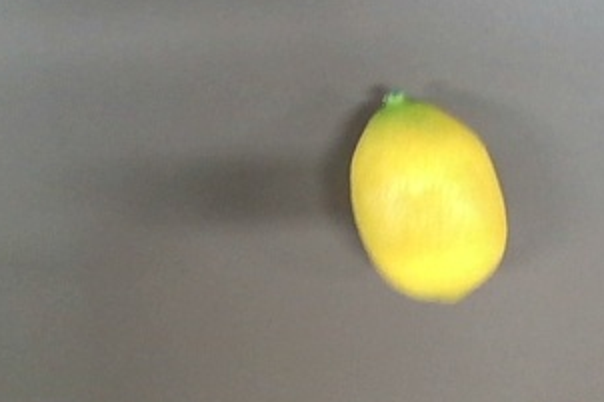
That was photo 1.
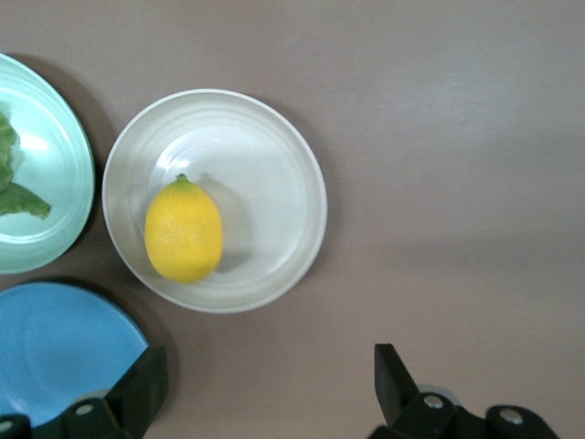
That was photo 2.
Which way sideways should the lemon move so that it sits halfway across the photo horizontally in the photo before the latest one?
left

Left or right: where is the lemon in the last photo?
left

